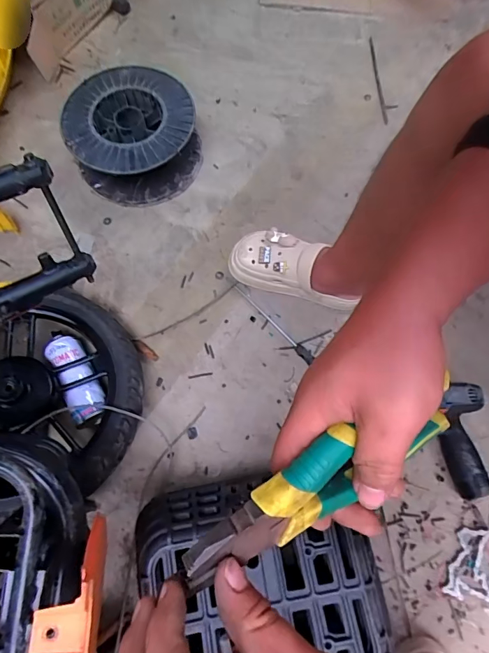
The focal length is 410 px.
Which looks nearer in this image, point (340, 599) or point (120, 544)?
point (340, 599)

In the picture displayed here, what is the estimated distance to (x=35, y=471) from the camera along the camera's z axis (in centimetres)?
45.9

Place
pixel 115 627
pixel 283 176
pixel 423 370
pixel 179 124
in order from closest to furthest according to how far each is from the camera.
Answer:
pixel 423 370, pixel 115 627, pixel 179 124, pixel 283 176

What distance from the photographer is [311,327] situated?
81.4 centimetres

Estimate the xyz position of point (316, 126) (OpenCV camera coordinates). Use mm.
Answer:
(175, -489, 999)

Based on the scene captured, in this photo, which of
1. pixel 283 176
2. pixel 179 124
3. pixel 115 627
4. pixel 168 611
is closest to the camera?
pixel 168 611

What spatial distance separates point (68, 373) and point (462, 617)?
768 millimetres

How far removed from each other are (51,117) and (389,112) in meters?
0.855

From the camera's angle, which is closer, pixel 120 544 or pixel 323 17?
pixel 120 544

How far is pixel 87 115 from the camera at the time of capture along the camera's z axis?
822 mm

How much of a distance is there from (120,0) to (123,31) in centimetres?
8.5

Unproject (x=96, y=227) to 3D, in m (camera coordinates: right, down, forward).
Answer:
(-0.317, -0.211, 0.872)

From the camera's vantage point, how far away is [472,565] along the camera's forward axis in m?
0.686

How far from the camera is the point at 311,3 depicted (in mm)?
1216

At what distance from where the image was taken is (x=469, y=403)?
28.71 inches

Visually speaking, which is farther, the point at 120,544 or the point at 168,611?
the point at 120,544

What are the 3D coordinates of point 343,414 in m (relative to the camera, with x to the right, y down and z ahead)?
(0.052, 0.047, 0.216)

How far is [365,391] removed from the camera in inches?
7.93

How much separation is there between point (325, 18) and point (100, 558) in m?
1.458

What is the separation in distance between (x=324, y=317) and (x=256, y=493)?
64.0cm

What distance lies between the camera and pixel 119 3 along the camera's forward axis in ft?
3.542

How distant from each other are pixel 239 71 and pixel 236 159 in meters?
0.254

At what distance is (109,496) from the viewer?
71.2cm
